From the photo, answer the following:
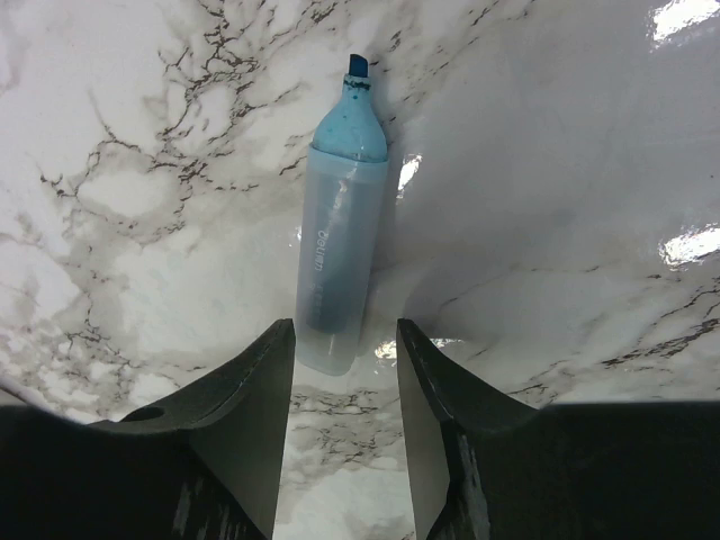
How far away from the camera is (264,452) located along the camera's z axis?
0.10 meters

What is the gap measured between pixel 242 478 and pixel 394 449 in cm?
10.9

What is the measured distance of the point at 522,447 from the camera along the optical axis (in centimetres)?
4.2

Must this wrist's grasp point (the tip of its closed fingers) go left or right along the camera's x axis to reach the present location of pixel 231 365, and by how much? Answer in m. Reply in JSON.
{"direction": "left", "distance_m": 0.025}

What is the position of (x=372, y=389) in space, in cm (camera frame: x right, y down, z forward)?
(0.4, 4.5, 17.0)

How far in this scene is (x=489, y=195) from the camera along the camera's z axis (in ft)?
0.40

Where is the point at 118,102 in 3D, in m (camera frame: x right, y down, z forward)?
(-0.088, -0.061, 0.158)

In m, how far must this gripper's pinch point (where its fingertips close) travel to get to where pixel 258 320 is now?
0.05

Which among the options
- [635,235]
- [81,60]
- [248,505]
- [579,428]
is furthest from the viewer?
[81,60]

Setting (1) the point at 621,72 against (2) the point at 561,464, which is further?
(1) the point at 621,72

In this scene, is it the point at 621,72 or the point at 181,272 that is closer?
the point at 621,72

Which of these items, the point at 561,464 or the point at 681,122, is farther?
the point at 681,122

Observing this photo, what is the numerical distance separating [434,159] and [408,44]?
3.0cm

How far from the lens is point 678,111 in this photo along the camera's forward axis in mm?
98

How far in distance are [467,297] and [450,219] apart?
26 millimetres

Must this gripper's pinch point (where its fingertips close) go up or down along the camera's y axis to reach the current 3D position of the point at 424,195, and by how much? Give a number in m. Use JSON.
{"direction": "up", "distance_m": 0.042}

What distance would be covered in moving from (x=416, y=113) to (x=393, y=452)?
132 mm

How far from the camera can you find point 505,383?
5.73 inches

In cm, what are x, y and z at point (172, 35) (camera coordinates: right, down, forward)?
(-6.0, -7.5, 13.8)

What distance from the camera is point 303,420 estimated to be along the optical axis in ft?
0.64

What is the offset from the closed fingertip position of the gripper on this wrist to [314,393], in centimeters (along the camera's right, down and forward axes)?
(-1.4, 3.1, 3.5)

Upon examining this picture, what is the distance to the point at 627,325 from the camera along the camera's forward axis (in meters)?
0.12

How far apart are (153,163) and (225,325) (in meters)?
0.07

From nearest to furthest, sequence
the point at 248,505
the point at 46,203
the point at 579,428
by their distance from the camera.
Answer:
the point at 579,428 → the point at 248,505 → the point at 46,203

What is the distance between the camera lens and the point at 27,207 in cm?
20.5

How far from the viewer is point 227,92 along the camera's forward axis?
13.9 cm

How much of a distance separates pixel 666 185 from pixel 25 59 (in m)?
0.22
